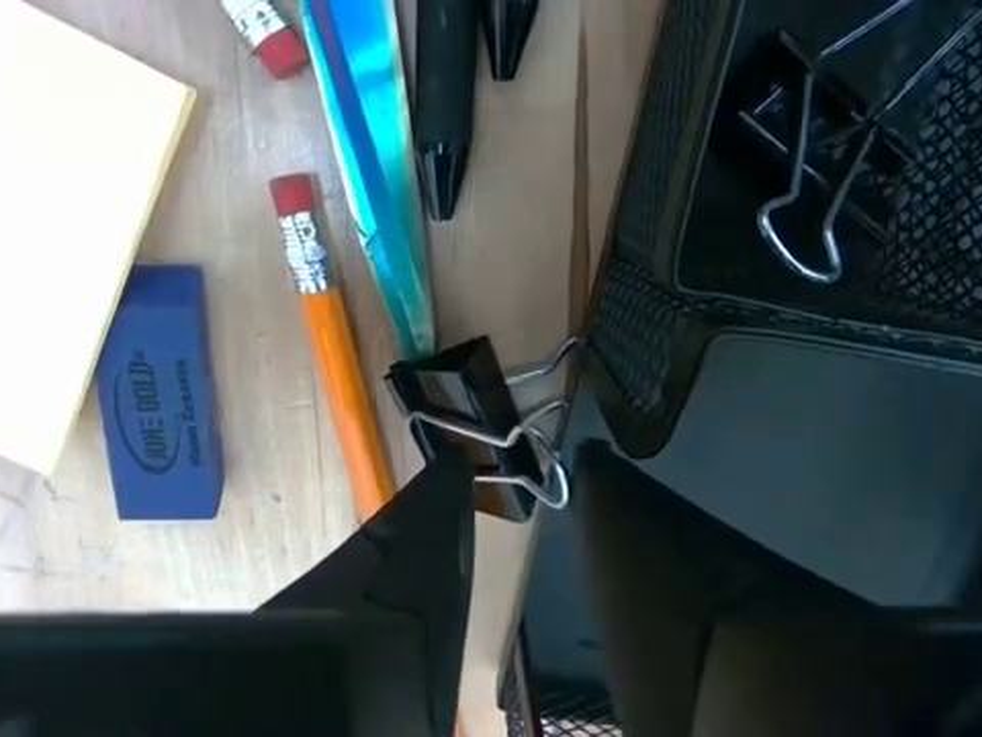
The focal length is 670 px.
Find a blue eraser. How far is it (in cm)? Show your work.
Pixel: (154, 420)
Opposite edges: (144, 264), (169, 519)
Size in the image = √((169 - 144)² + (519 - 264)²) = 256 px
Actual size ≈ 4.9 cm
Depth = focal length × actual size / size in the image = 670 × 4.9 / 256 = 12.8 cm
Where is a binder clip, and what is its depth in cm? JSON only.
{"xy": [798, 175], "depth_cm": 10.8}
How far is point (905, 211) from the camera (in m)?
0.113
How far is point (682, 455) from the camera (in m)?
0.129
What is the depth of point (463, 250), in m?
0.119
